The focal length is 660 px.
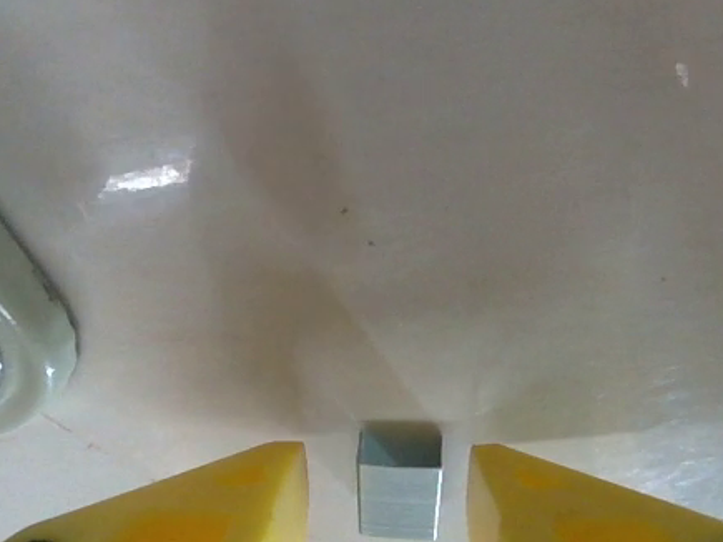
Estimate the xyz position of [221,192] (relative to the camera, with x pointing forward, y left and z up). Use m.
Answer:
(0.074, 0.016, 0.009)

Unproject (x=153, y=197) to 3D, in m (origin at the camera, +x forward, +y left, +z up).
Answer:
(0.075, 0.024, 0.009)

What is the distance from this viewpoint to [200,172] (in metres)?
0.07

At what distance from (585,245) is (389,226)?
0.02 m

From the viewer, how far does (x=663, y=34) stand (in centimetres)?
5.9

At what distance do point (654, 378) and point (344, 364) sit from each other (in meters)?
0.04

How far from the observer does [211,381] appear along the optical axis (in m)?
0.10

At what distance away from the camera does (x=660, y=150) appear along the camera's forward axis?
67 mm

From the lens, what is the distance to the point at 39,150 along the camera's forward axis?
72 mm

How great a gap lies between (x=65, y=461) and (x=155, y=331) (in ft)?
0.12

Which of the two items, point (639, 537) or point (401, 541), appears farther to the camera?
point (401, 541)

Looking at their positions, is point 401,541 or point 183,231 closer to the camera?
point 183,231

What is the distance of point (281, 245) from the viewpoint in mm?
78

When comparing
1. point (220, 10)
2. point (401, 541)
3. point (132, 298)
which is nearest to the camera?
point (220, 10)

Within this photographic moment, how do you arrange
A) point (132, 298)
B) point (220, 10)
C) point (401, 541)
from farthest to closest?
point (401, 541)
point (132, 298)
point (220, 10)

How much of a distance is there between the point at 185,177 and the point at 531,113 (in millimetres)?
38

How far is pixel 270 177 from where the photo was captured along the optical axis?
0.237 ft

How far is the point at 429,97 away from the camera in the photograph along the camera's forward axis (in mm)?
65

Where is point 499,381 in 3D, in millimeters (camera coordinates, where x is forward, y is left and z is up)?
(90, -19, -15)

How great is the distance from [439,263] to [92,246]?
0.139 ft

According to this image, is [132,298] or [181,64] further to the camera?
[132,298]

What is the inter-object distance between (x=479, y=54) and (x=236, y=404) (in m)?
0.06

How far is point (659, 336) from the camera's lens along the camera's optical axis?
83 mm
